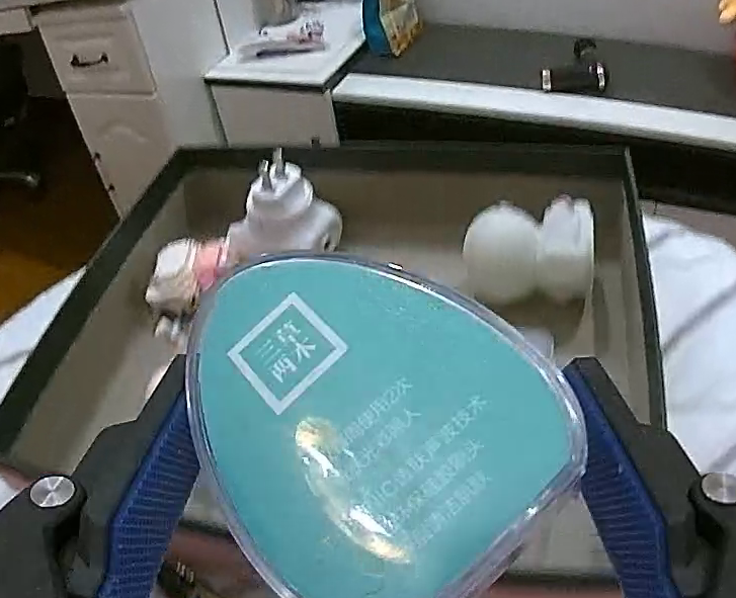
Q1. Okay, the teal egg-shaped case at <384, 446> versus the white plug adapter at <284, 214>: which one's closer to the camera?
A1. teal egg-shaped case

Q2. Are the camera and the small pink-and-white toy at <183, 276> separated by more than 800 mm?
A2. No.

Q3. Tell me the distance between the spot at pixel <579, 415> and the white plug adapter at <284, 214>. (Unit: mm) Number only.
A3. 267

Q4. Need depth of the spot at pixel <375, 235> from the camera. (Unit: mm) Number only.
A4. 377

